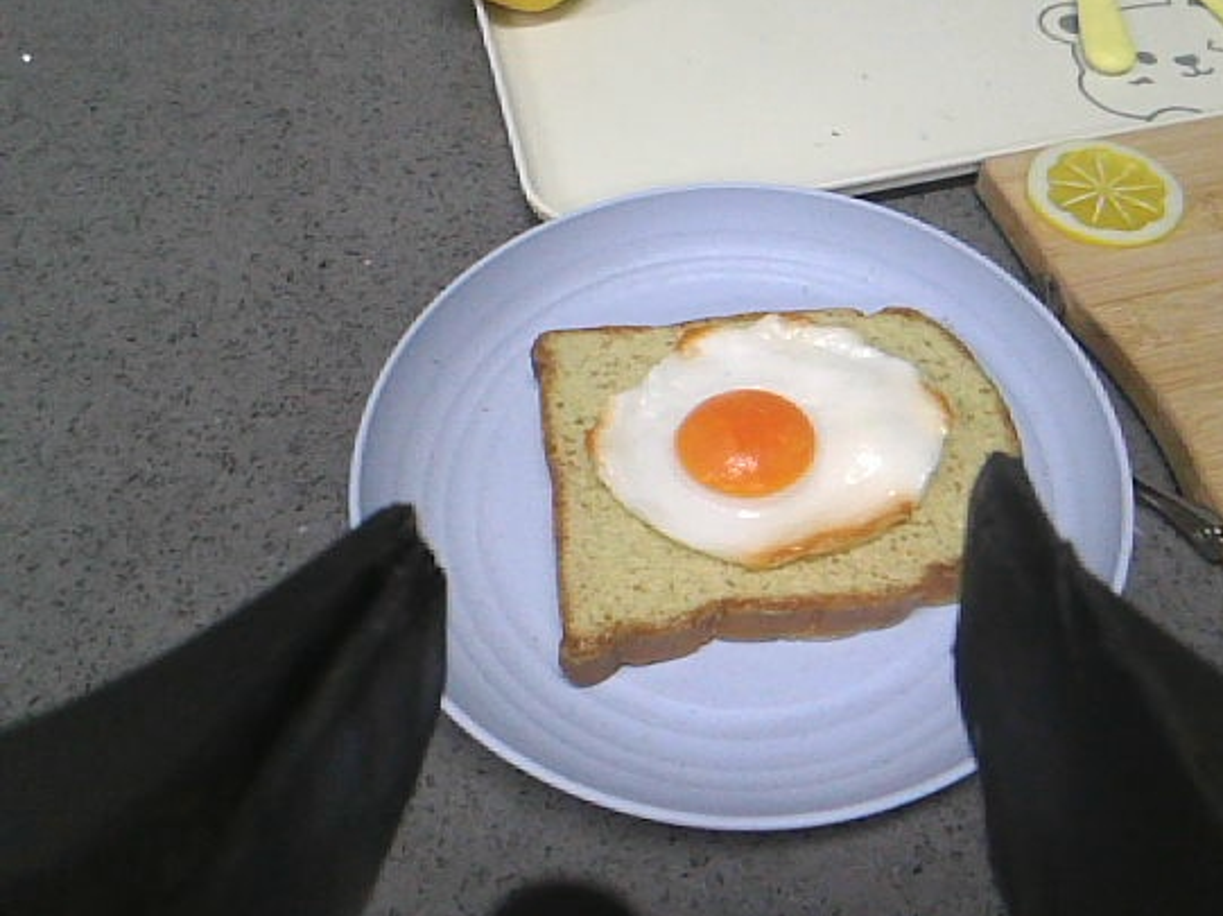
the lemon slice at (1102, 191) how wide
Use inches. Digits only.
2.3
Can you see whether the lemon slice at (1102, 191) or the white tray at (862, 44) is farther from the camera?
white tray
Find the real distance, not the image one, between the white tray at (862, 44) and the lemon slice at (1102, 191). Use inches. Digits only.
5.8
